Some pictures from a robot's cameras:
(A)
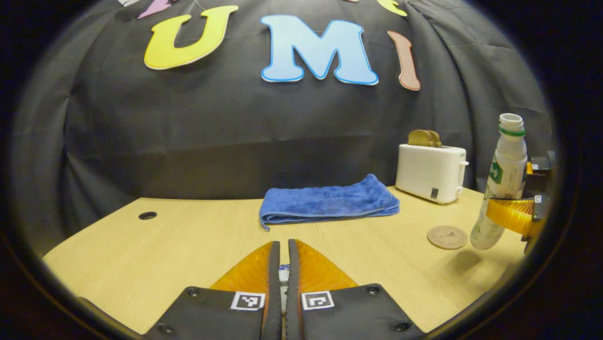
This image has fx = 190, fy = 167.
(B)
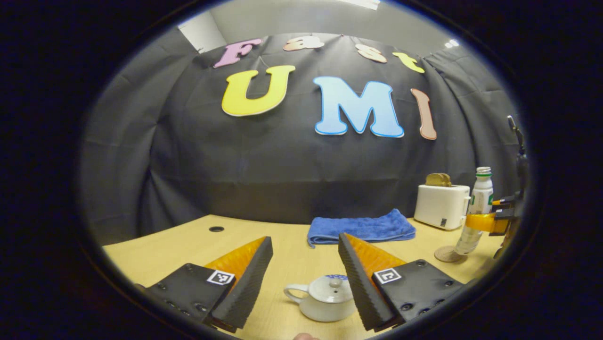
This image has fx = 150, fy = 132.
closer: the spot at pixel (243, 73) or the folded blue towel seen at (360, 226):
the folded blue towel seen at (360, 226)
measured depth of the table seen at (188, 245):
29.3 cm
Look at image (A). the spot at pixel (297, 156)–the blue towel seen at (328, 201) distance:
17.6 cm
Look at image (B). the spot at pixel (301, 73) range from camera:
55.9 cm
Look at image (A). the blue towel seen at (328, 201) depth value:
45.4 cm
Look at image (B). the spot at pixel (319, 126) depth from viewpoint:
54.3 cm
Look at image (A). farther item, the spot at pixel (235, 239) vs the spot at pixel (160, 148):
the spot at pixel (160, 148)
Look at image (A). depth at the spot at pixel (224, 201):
53.0 cm
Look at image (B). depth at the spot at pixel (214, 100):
54.9 cm
